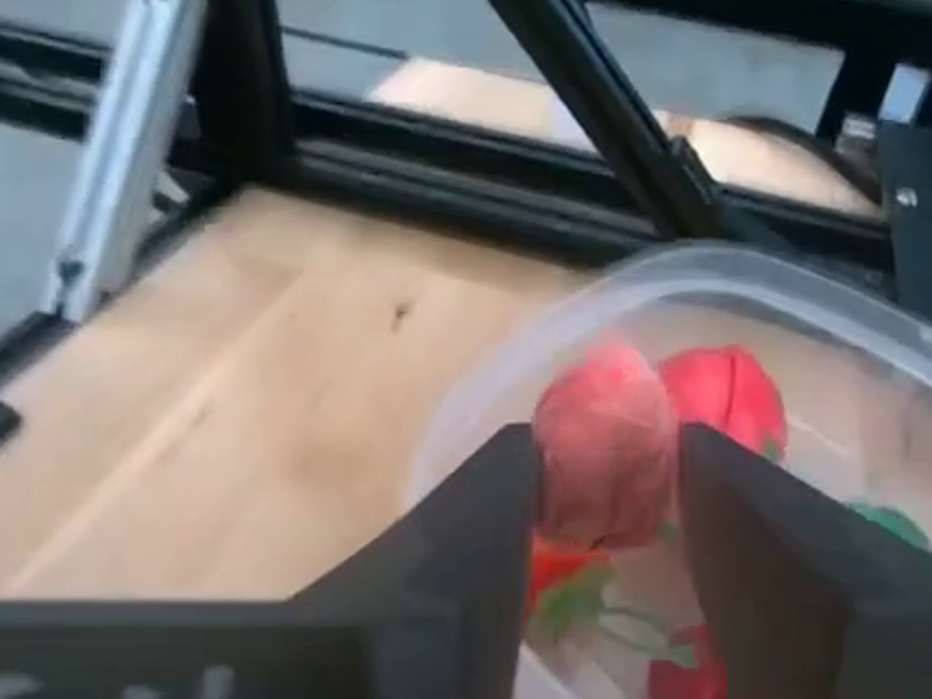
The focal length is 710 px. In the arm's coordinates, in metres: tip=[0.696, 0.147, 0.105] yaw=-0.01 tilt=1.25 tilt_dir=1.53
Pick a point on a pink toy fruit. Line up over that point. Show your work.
Pink toy fruit: pixel (606, 427)
Going straight down, the gripper lands at: (614, 445)
Gap right in the picture: about -0.003 m
Gap up in the picture: about -0.002 m
Picture right, in the arm's axes = (cos(yaw), sin(yaw)) = (cos(-0.01), sin(-0.01)) = (1.000, -0.010)
Picture up, in the arm's axes = (-sin(yaw), cos(yaw)) = (0.010, 1.000)
Move = gap right * picture right + gap up * picture up = -0.003 * (1.000, -0.010) + (-0.002) * (0.010, 1.000) = (-0.003, -0.002) m
Goal = tip + move = (0.696, 0.147) + (-0.003, -0.002) = (0.693, 0.145) m
Length of the move = sqrt((-0.003)^2 + (-0.002)^2) = 0.004 m
Lined up before moving (within 0.02 m)? 0.004 < 0.02, so yes
